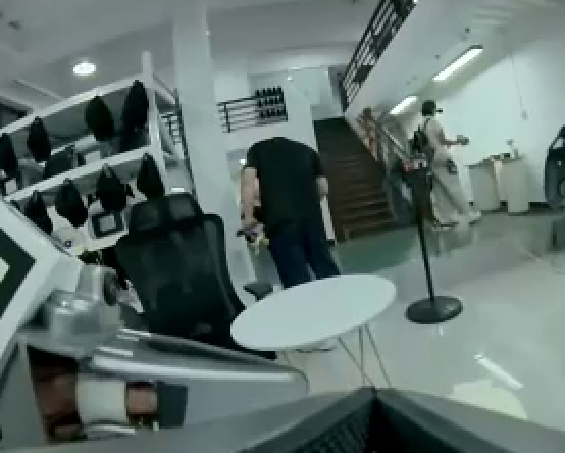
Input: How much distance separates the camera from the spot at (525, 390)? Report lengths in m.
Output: 0.91 m
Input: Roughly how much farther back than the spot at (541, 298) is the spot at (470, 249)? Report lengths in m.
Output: 0.76 m
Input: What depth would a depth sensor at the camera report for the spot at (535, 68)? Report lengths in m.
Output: 2.66 m
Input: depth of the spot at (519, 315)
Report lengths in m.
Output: 1.47 m
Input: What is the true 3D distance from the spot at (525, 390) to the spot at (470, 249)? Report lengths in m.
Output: 1.59 m
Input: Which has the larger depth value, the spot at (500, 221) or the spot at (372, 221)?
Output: the spot at (372, 221)
